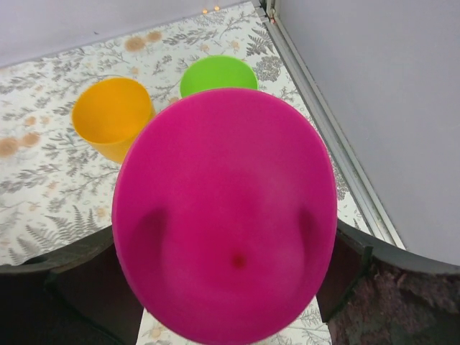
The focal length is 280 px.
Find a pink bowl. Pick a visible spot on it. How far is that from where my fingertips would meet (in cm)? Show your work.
Where the fingertips would meet: pixel (231, 210), depth: about 14.9 cm
Pink bowl: pixel (224, 215), depth: about 12.8 cm
Ahead = object depth - fingertip depth = 12.8 - 14.9 = -2.1 cm
Right of the fingertips: about -0.3 cm
Down from the fingertips: about 0.0 cm
Straight-line distance = sqrt(ahead^2 + right^2 + down^2) = sqrt((-2.1)^2 + (-0.3)^2 + 0.0^2) = 2.1 cm
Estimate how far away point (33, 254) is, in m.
0.40
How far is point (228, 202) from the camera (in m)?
0.13
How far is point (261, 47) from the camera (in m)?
0.53
